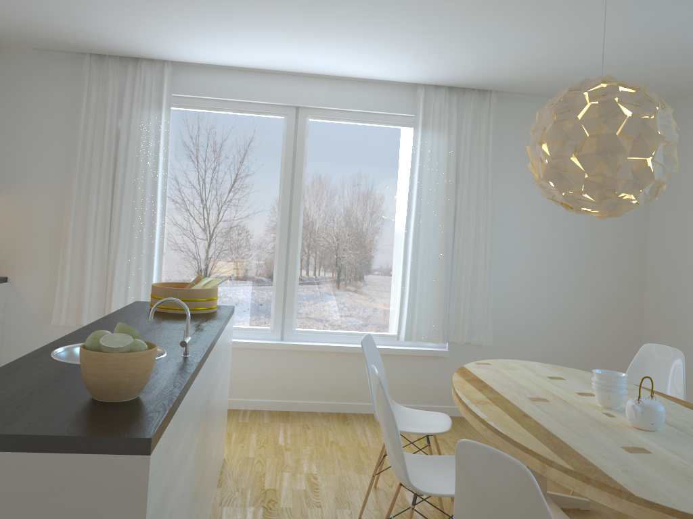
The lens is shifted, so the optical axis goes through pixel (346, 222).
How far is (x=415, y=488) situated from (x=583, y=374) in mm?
1617

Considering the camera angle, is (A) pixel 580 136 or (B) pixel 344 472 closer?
(A) pixel 580 136

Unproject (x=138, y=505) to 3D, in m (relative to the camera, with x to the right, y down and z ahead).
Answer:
(-0.48, 0.65, 1.37)

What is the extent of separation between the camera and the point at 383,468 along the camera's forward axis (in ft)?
12.2

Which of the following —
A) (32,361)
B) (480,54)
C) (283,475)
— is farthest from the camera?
(480,54)

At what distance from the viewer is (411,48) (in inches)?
156

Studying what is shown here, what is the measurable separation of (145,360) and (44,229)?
3.49 m

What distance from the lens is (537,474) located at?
3255mm

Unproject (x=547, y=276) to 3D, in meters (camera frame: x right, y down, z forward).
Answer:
(1.70, 0.46, 5.05)

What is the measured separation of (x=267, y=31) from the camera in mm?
3815

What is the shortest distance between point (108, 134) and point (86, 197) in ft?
1.68

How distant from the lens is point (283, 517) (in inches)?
119

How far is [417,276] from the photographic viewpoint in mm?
4884

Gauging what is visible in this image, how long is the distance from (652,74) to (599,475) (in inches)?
127

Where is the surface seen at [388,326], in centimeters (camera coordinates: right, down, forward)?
(35, 87, 499)

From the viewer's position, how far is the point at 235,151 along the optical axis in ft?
16.0

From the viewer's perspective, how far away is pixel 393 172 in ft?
16.5

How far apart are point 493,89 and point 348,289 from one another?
203 centimetres

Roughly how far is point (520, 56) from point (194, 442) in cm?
314

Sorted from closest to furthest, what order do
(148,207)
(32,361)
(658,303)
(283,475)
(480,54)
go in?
(32,361) → (283,475) → (480,54) → (148,207) → (658,303)

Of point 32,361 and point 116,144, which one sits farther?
point 116,144

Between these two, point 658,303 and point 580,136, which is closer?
point 580,136

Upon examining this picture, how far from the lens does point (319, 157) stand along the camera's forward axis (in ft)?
16.2
